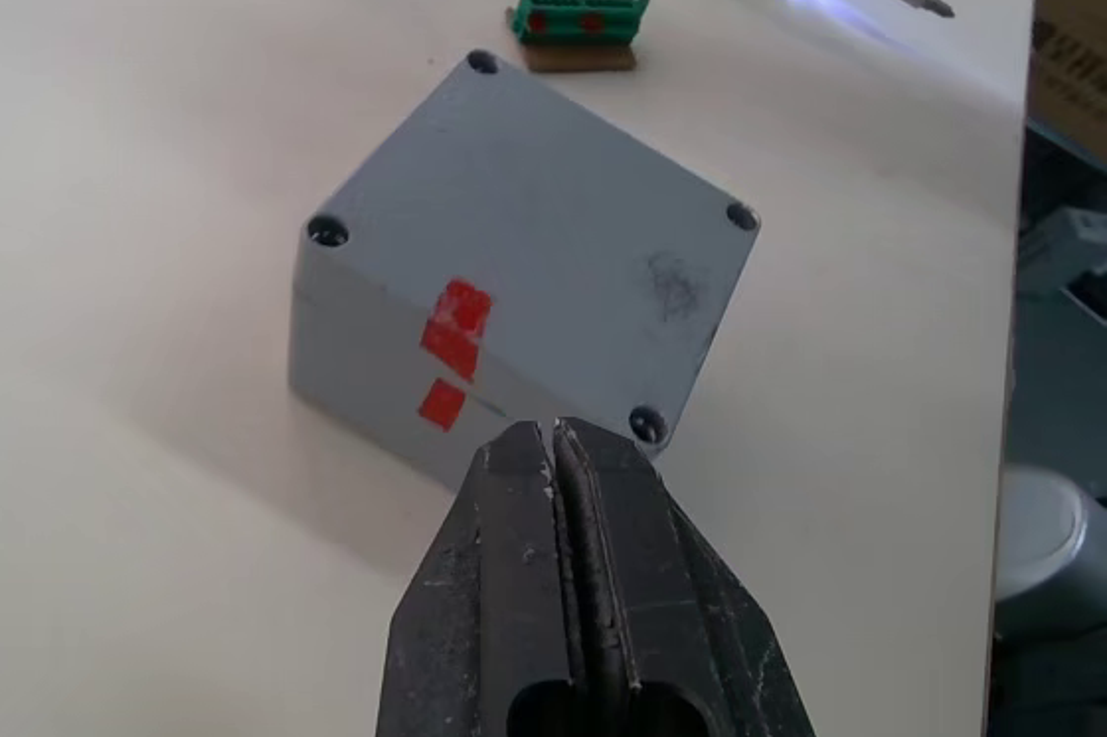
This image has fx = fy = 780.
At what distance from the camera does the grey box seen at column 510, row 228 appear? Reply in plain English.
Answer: The estimated depth of the grey box seen at column 510, row 228 from the camera is 15.5 cm.
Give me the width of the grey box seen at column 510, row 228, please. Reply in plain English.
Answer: The real-world width of the grey box seen at column 510, row 228 is close to 7.6 cm.
